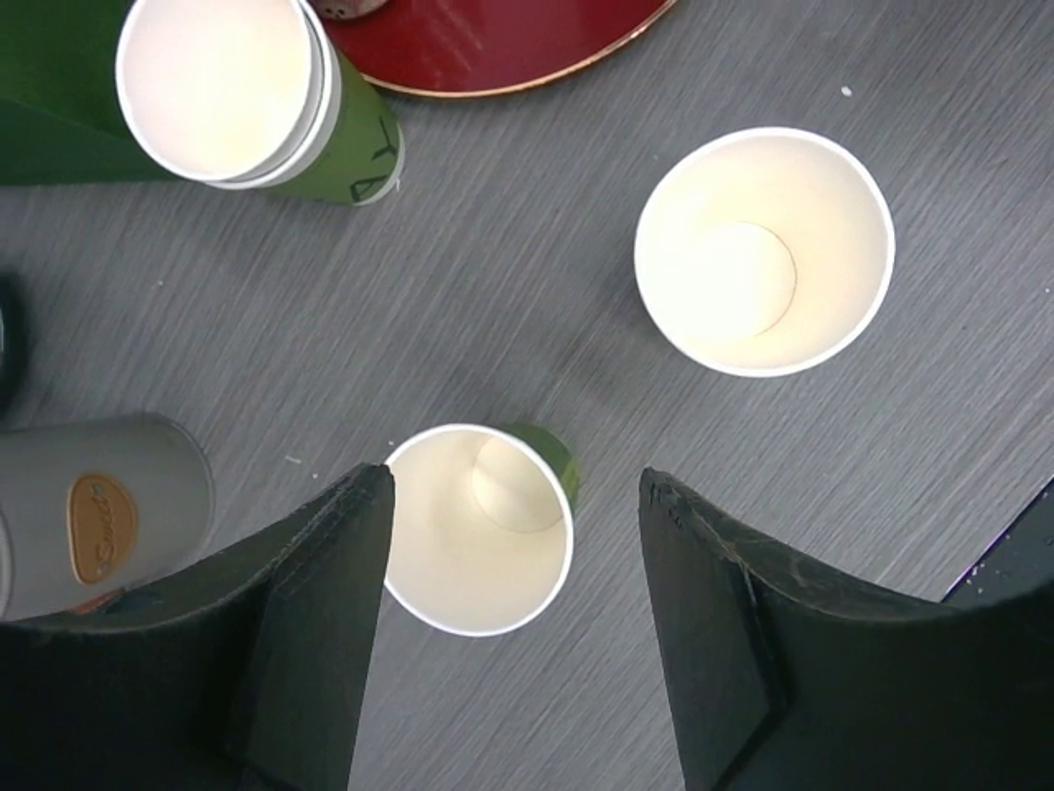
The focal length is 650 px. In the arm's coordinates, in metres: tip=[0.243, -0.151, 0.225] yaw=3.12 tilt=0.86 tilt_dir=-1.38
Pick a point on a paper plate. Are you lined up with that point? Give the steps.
Paper plate: pixel (425, 48)
Spot straight below the gripper: (611, 414)
Offset right in the image ≈ -0.101 m
Offset up in the image ≈ 0.202 m
Image right, in the arm's axes = (cos(yaw), sin(yaw)) = (cos(3.12), sin(3.12)) = (-1.000, 0.022)
Image up, in the arm's axes = (-sin(yaw), cos(yaw)) = (-0.022, -1.000)
Move = offset right × image right + offset up × image up = -0.101 × (-1.000, 0.022) + 0.202 × (-0.022, -1.000) = (0.097, -0.204) m
New position = tip + move = (0.243, -0.151) + (0.097, -0.204) = (0.340, -0.355) m
Length of the move = √(0.097² + (-0.204)²) = 0.226 m
Lined up (within 0.02 m)? 0.226 ≥ 0.02, so no
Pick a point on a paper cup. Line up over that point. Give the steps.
Paper cup: pixel (766, 246)
Spot straight below the gripper: (611, 414)
Offset right in the image ≈ 0.079 m
Offset up in the image ≈ 0.087 m
Image right, in the arm's axes = (cos(yaw), sin(yaw)) = (cos(3.12), sin(3.12)) = (-1.000, 0.022)
Image up, in the arm's axes = (-sin(yaw), cos(yaw)) = (-0.022, -1.000)
Move = offset right × image right + offset up × image up = 0.079 × (-1.000, 0.022) + 0.087 × (-0.022, -1.000) = (-0.081, -0.085) m
New position = tip + move = (0.243, -0.151) + (-0.081, -0.085) = (0.162, -0.236) m
Length of the move = √((-0.081)² + (-0.085)²) = 0.117 m
Lined up to begin with (within 0.02 m)? 0.117 ≥ 0.02, so no
